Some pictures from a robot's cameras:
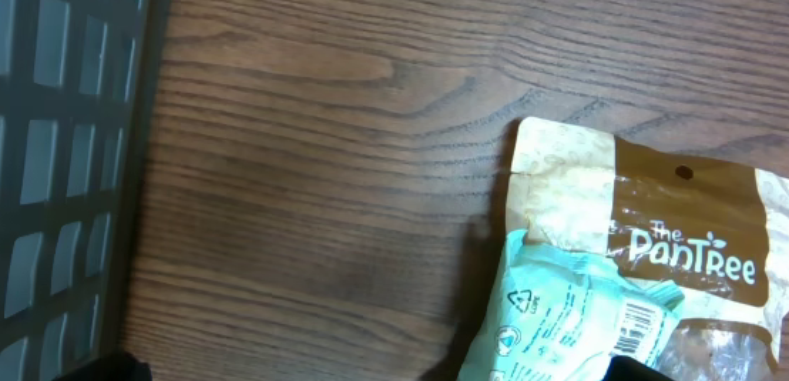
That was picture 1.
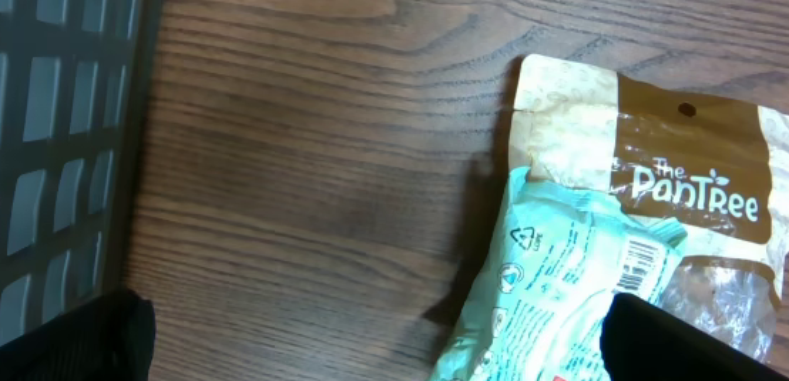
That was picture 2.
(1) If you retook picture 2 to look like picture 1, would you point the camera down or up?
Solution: Up
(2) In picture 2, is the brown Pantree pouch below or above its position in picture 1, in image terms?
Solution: Above
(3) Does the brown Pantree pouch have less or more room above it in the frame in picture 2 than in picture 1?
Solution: Less
